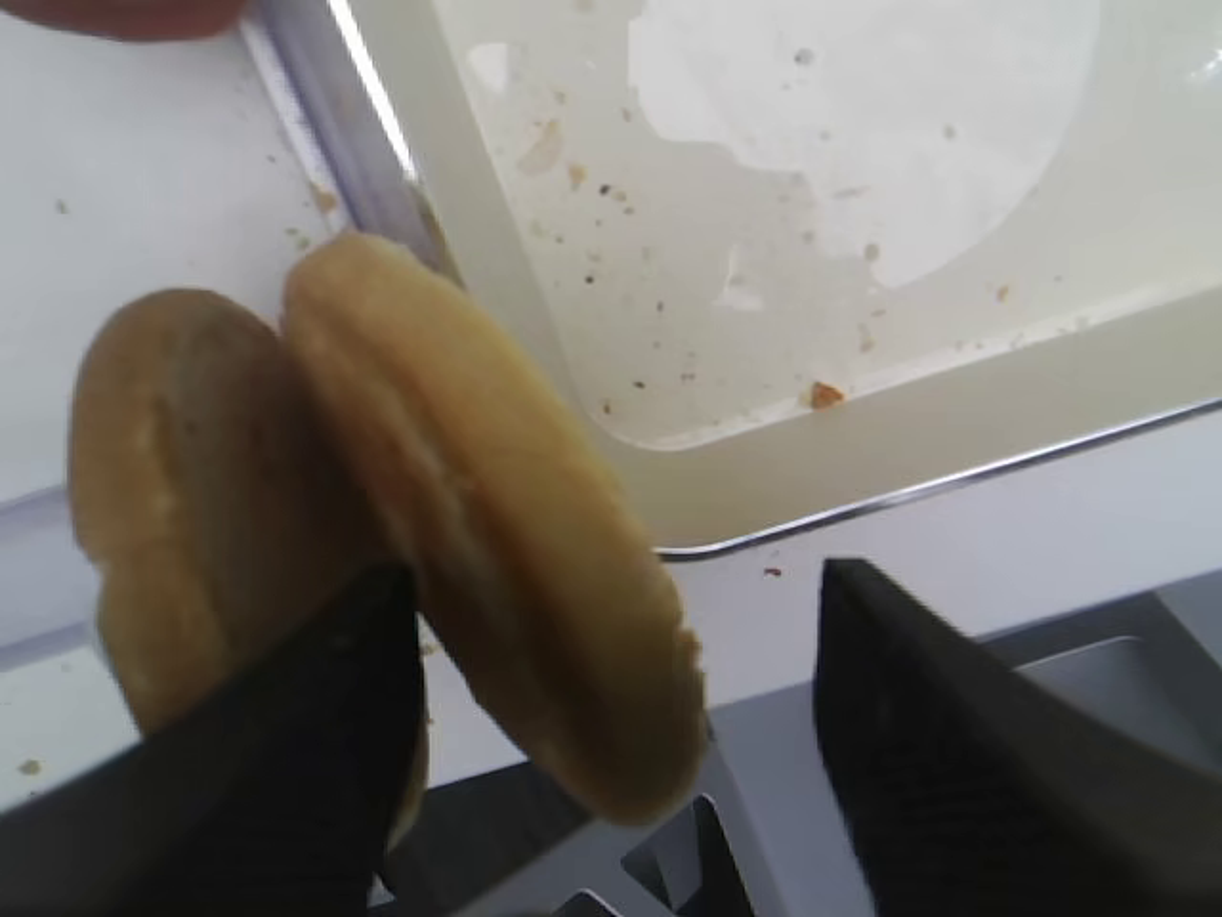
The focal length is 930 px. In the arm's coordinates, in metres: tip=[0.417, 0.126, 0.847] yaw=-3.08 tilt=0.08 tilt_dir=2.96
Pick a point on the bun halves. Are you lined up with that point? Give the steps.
Bun halves: pixel (480, 572)
Spot straight below the gripper: (621, 630)
Gap right in the image ≈ -0.017 m
Gap up in the image ≈ 0.016 m
Image right, in the arm's axes = (cos(yaw), sin(yaw)) = (cos(-3.08), sin(-3.08)) = (-0.998, -0.062)
Image up, in the arm's axes = (-sin(yaw), cos(yaw)) = (0.062, -0.998)
Move = gap right * image right + gap up * image up = -0.017 * (-0.998, -0.062) + 0.016 * (0.062, -0.998) = (0.018, -0.015) m
Target = tip + move = (0.417, 0.126) + (0.018, -0.015) = (0.435, 0.111) m
Length of the move = sqrt(0.018^2 + (-0.015)^2) = 0.023 m
Lined up (within 0.02 m)? 0.023 >= 0.02, so no
